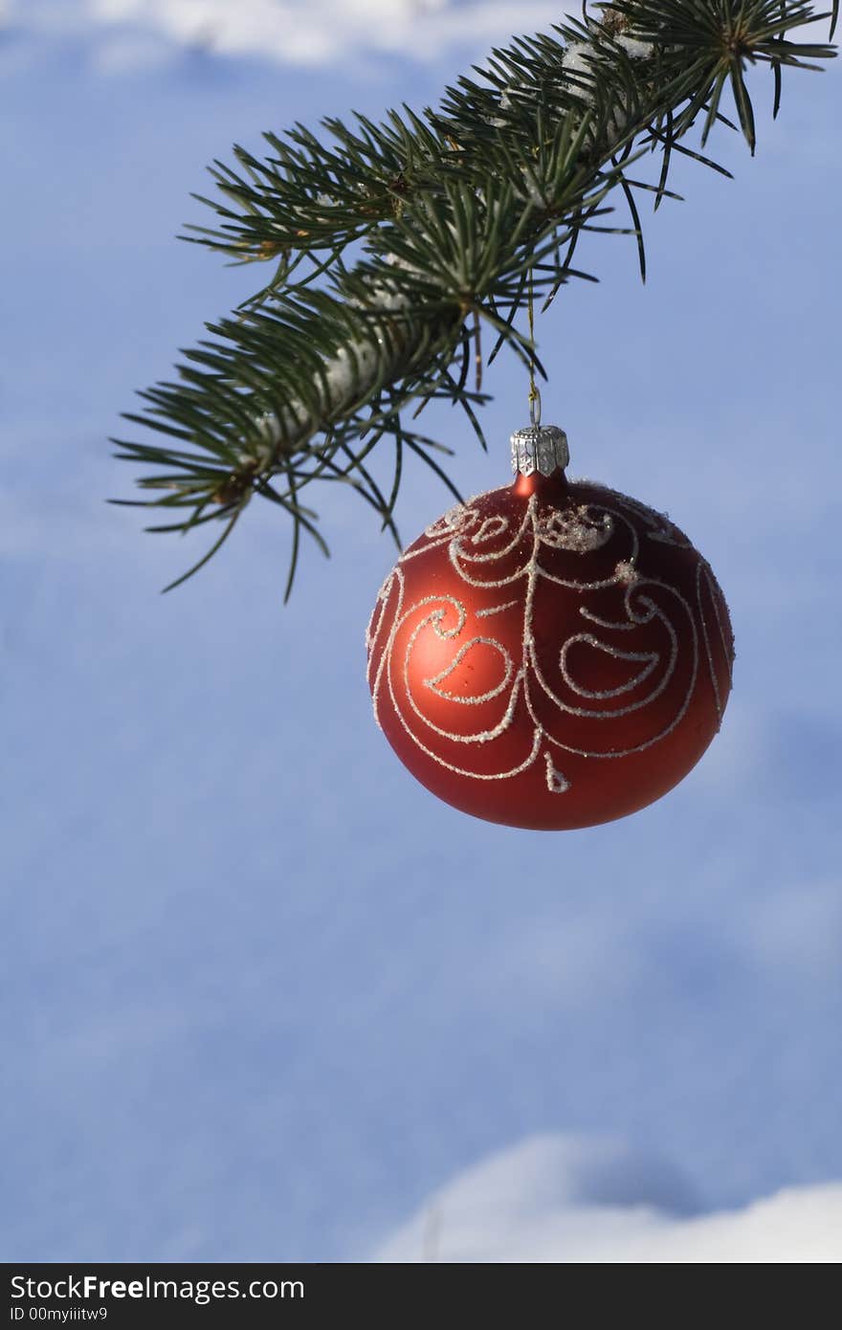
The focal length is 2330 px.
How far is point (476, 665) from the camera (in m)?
0.442
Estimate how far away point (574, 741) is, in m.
0.442
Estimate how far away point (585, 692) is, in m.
0.439
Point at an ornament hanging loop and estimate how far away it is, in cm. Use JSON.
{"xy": [532, 384], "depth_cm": 45.9}
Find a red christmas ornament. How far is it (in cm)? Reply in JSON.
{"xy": [551, 651], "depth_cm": 43.7}
